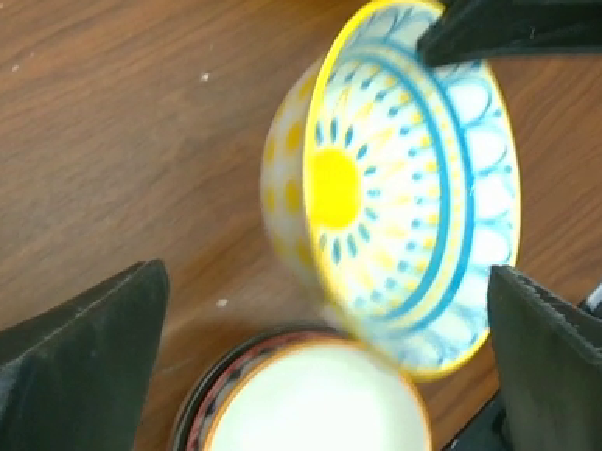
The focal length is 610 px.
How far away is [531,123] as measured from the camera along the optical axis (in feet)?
1.557

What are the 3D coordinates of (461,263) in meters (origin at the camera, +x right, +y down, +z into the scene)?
(0.062, 0.015, 0.231)

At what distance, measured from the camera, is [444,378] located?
40.9cm

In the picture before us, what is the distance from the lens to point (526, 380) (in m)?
0.116

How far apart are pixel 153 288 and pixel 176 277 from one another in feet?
0.720

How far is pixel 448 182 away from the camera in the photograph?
238mm

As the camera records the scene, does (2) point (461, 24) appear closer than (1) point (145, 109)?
Yes

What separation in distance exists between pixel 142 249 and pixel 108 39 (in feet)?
0.419

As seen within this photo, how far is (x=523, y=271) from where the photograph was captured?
0.448 m

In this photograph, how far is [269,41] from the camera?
403 millimetres

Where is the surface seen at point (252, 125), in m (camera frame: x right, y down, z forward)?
(-0.030, -0.065, 0.390)

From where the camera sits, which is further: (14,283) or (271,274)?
(271,274)

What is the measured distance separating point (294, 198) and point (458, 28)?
91mm

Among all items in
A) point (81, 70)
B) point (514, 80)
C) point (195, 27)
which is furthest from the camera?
point (514, 80)

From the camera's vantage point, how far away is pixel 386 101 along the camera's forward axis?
0.744 feet

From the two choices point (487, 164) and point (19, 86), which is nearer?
point (487, 164)

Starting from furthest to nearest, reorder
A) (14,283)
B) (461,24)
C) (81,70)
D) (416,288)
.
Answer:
(81,70)
(14,283)
(416,288)
(461,24)

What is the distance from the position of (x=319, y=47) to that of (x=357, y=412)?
9.70 inches

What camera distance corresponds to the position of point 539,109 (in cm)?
48.0

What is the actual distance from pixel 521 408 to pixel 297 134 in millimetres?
87

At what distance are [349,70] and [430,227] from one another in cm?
7.2

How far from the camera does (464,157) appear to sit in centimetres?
23.5

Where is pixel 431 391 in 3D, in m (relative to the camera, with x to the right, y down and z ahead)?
(0.087, 0.110, 0.405)
